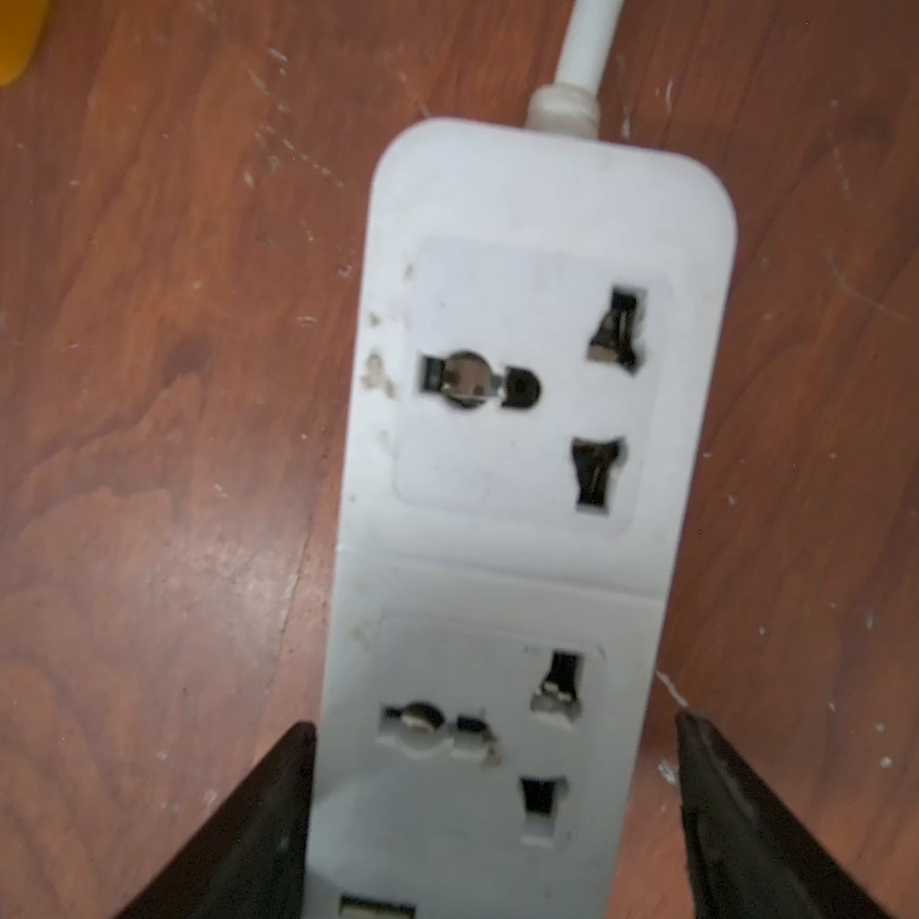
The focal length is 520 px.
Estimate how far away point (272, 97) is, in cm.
9.6
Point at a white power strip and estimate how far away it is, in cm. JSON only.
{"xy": [552, 249], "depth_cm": 7.0}
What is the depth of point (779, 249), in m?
0.097
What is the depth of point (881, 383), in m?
0.101
